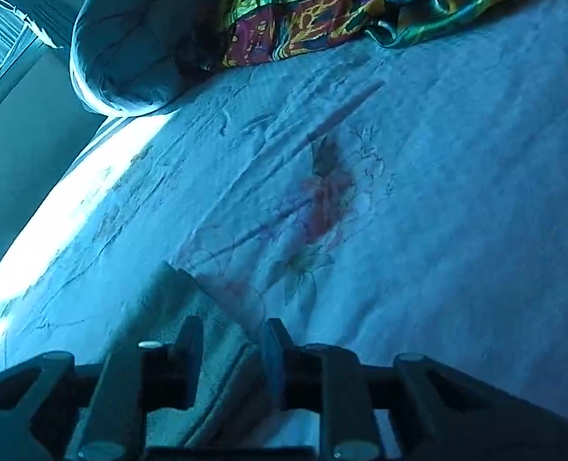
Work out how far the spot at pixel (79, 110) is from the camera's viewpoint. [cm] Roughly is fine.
168
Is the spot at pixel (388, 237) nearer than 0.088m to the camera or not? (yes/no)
No.
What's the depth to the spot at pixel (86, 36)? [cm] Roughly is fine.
66
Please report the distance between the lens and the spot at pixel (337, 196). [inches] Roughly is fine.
11
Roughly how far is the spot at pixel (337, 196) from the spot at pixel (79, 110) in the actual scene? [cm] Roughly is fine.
175
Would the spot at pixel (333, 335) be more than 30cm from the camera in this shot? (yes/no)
No.
